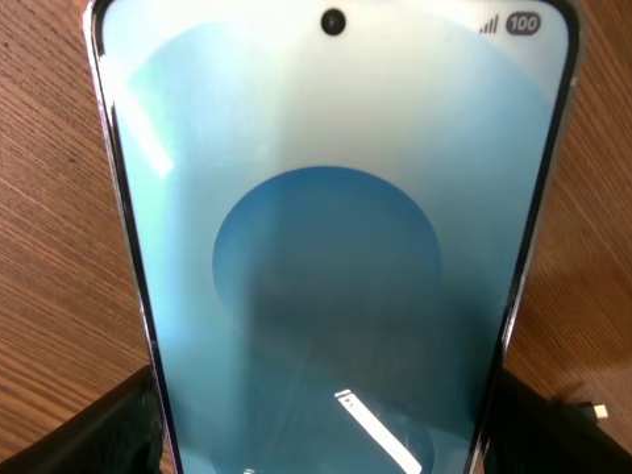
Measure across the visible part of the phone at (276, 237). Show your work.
True size ~ 7.0 cm
Edge pixels: (127, 237), (531, 237)
Size in the image = 531 - 127 = 404 px
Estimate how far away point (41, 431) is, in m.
0.200
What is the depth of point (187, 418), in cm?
9.0
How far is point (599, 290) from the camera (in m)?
0.221
